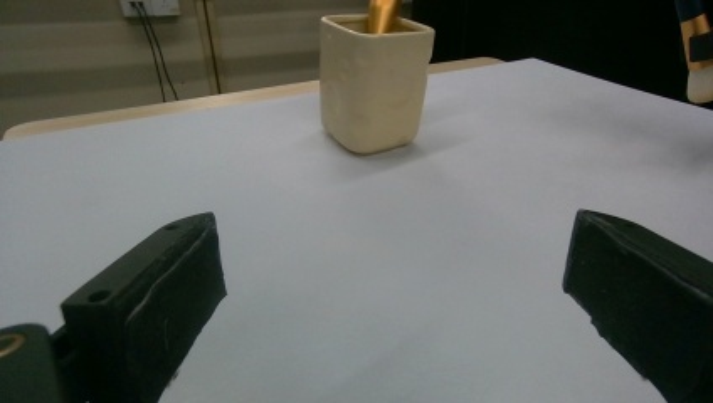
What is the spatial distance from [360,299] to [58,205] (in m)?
0.232

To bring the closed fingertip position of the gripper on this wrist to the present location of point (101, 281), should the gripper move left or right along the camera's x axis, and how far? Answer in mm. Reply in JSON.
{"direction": "left", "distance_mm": 53}

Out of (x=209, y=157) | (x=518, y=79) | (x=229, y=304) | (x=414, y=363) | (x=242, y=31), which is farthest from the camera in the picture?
(x=242, y=31)

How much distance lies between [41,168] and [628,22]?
3.996ft

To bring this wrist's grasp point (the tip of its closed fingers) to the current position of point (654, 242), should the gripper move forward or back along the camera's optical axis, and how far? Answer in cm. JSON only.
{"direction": "back", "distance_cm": 4.1}

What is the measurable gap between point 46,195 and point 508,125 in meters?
0.449

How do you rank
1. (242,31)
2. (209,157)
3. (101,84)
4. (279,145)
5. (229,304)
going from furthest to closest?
1. (242,31)
2. (101,84)
3. (279,145)
4. (209,157)
5. (229,304)

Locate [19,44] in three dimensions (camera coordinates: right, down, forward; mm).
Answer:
(-973, -452, 1046)

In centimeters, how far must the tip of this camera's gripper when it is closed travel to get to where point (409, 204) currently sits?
17.7

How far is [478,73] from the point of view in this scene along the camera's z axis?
58.9 centimetres

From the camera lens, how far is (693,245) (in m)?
0.265

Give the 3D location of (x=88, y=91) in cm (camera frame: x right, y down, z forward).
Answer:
(-88.6, -36.3, 119.1)

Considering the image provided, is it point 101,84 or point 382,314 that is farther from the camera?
point 101,84

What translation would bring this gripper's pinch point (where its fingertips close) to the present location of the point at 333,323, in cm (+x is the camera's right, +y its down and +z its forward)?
(-2.2, 5.8, 8.3)

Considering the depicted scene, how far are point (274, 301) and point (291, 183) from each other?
4.73 inches

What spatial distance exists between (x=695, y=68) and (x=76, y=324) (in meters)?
0.471

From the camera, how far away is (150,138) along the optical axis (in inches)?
13.85

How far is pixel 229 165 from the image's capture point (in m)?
0.321

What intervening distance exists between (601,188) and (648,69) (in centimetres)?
84.5

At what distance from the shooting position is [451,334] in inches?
7.65

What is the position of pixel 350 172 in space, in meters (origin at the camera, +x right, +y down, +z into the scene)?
(-0.006, -0.026, 0.322)

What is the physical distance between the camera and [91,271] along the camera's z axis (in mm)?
215

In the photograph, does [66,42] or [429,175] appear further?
[66,42]

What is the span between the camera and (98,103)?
1223 mm

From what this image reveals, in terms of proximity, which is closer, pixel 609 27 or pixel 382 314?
pixel 382 314

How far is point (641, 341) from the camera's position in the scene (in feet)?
0.231

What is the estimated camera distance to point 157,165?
31.5 centimetres
